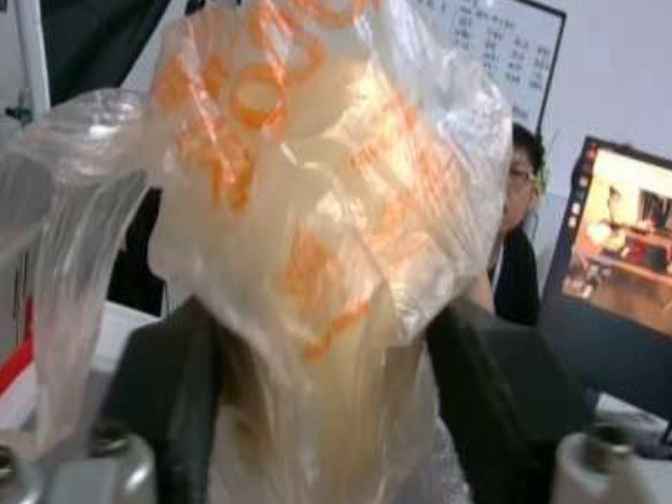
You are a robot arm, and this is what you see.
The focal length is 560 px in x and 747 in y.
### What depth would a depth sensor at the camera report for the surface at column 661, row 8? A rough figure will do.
Approx. 2.8 m.

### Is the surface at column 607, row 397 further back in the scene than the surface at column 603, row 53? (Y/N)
N.

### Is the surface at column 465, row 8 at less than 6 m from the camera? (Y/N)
Y.

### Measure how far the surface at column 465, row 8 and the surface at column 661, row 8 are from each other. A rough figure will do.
Approx. 1.0 m.

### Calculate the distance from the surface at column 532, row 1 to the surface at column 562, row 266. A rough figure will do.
Approx. 1.6 m.

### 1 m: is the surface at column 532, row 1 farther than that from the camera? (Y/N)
Y.

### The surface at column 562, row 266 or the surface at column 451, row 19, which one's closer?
The surface at column 562, row 266.

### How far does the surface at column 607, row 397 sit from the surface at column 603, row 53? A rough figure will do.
Approx. 1.9 m.

